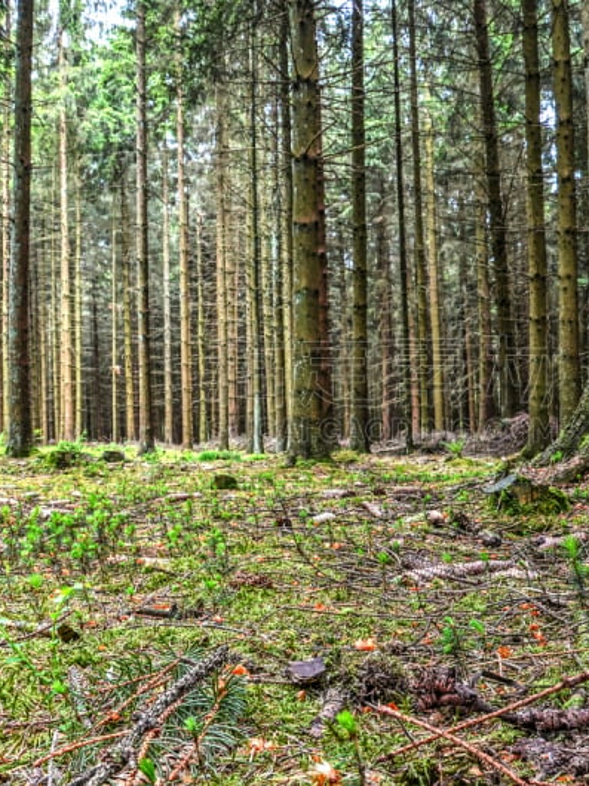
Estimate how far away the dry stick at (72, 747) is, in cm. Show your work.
Edge pixels: (32, 764), (124, 731)
Actual size ~ 21.8 cm
Apparent size = sqrt((124 - 32)**2 + (764 - 731)**2) = 98 px
Focal length ~ 660 px
Distance from the camera = focal length * actual size / apparent size = 660 * 21.8 / 98 = 146.8 cm
